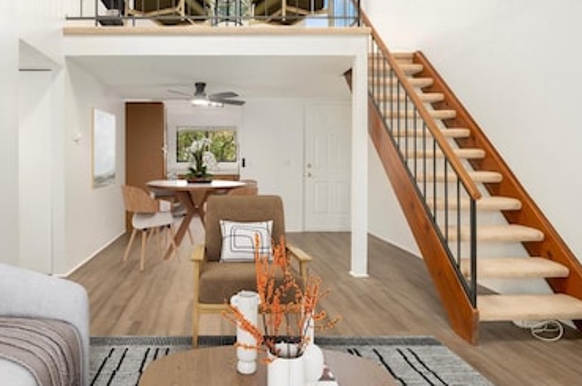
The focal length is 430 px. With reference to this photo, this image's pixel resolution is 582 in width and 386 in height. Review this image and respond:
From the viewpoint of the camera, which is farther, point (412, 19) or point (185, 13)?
point (412, 19)

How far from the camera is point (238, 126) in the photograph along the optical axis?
744cm

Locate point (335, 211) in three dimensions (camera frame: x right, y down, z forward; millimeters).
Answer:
(683, 297, 7539)

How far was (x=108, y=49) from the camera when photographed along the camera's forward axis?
3952 millimetres

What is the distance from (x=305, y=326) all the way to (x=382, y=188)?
5.39m

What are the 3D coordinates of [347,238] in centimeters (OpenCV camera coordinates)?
(79, 67, 676)

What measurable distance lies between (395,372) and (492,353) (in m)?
0.77

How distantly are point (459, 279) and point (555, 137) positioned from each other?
1.46 metres

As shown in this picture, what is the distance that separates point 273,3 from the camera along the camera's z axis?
4460mm

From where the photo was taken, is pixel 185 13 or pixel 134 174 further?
pixel 134 174

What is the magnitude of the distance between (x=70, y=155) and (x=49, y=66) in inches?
35.1

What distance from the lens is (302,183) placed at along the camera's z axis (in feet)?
24.7

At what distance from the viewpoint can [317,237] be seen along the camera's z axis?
6.86 m

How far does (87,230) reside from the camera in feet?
15.3

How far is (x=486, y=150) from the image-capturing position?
14.8ft

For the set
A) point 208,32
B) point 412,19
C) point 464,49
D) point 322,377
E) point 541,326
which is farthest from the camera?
point 412,19

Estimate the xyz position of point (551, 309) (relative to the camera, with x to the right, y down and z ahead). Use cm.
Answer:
(166, 75, 320)

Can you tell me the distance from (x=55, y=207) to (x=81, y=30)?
1.76 m

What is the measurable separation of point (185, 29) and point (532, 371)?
3.72 m

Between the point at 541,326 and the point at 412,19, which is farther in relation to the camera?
the point at 412,19

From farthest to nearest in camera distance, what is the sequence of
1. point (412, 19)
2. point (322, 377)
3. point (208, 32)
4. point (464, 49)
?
point (412, 19) → point (464, 49) → point (208, 32) → point (322, 377)

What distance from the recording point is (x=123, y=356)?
244cm

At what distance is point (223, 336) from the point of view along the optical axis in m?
2.85
